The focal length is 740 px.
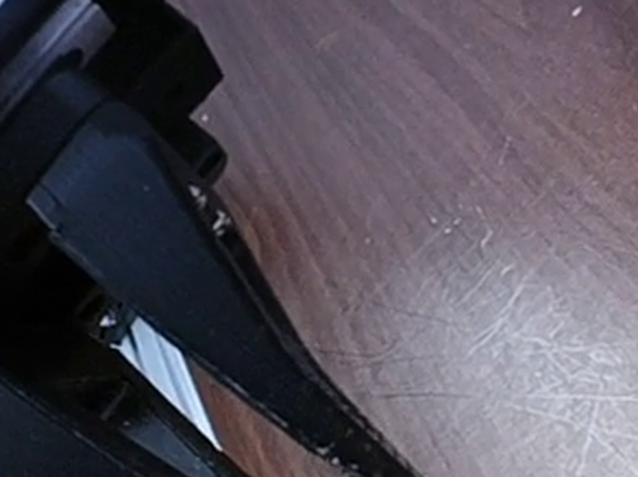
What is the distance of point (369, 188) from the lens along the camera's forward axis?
12.93 inches

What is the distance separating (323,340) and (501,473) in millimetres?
111

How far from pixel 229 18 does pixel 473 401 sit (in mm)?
271

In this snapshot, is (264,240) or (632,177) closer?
(632,177)

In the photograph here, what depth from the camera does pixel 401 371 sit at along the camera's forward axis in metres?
0.30

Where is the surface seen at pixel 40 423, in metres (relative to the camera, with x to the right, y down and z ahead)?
(-0.041, 0.028, 0.102)

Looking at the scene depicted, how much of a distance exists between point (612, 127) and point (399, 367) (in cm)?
13.2

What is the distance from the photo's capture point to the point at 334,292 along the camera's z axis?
0.34m

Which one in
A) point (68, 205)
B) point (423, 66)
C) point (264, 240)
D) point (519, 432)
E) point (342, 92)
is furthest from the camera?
point (264, 240)

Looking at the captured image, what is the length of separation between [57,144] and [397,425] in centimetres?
23.2

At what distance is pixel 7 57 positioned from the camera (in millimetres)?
108

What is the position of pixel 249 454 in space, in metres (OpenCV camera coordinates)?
(-0.037, 0.113, 0.377)

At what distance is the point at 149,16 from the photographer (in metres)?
0.13

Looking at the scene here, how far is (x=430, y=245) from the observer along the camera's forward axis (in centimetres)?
30.0

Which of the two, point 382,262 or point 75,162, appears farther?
point 382,262

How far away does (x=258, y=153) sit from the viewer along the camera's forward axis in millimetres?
394

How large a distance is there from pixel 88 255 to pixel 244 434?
0.30 meters

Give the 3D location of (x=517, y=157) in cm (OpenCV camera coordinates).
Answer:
(7.4, -2.9, 27.0)

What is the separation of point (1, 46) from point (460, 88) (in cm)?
21.8

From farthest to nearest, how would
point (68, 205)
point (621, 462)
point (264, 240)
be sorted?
point (264, 240), point (621, 462), point (68, 205)

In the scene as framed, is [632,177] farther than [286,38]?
No

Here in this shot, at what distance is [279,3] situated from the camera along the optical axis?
392 millimetres

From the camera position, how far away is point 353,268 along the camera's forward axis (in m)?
0.33
